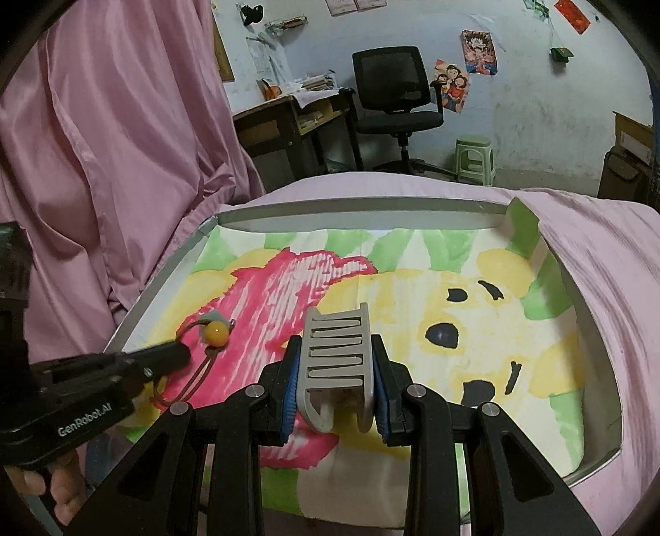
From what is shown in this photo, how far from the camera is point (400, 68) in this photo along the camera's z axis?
112.0cm

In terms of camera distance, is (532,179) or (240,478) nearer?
(240,478)

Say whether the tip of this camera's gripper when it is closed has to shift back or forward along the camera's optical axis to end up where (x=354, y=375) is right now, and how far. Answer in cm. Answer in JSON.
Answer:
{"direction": "back", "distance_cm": 4.0}

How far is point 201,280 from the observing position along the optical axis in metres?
0.230

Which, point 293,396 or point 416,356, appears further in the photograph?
point 416,356

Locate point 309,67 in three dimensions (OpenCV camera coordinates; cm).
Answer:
(-15.7, -146.8, 130.9)

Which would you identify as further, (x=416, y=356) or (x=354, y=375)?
(x=416, y=356)

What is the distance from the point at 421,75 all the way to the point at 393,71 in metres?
0.178

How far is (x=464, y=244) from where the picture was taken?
0.692ft

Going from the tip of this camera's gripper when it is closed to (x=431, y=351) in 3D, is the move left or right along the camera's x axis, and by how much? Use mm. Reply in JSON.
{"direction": "right", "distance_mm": 59}

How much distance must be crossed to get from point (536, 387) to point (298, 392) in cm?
13.6

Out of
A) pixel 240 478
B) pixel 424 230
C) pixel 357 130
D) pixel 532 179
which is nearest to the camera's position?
pixel 240 478

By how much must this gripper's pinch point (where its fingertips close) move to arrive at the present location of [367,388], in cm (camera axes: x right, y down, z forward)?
(1.1, 0.3, -4.5)

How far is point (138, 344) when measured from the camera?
0.167 metres

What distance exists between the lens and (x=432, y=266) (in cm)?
19.7

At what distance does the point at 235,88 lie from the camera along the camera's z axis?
2.962 feet

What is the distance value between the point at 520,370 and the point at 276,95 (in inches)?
60.22

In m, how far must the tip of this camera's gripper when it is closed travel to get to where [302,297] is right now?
0.071

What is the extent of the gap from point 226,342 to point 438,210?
22.4cm

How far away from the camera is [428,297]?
0.568ft

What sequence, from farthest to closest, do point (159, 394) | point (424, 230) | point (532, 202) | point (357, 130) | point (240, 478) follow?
point (357, 130), point (532, 202), point (424, 230), point (159, 394), point (240, 478)

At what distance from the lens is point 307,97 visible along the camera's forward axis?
0.713m

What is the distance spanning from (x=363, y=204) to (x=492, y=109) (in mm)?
1869

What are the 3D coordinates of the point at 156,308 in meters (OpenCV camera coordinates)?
(-0.164, 0.029, 0.194)

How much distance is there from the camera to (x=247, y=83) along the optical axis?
0.980 meters

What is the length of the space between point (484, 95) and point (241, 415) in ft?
6.727

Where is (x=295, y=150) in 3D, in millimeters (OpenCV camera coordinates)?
(-121, -422, 760)
